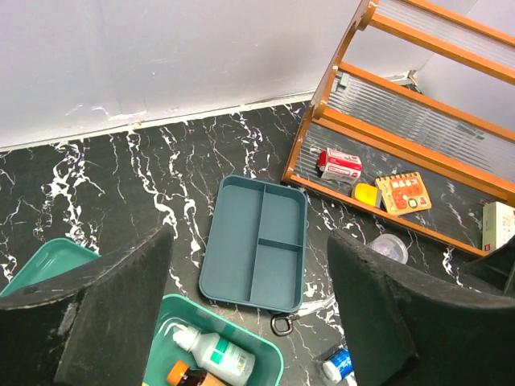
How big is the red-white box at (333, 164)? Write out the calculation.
Physical size ≈ 8.3 cm
Edges: (318, 161), (361, 170)
Size in pixels = sqrt((361 - 318)^2 + (170 - 161)^2) = 44 px
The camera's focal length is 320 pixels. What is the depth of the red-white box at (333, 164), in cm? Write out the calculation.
Distance = focal length * physical size / size in pixels = 320 * 8.3 / 44 = 60.4 cm
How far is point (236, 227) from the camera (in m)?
0.534
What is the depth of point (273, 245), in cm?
52.4
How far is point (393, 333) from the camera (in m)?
0.081
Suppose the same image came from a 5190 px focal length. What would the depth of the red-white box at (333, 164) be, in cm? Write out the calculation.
Distance = focal length * physical size / size in pixels = 5190 * 8.3 / 44 = 979.0 cm
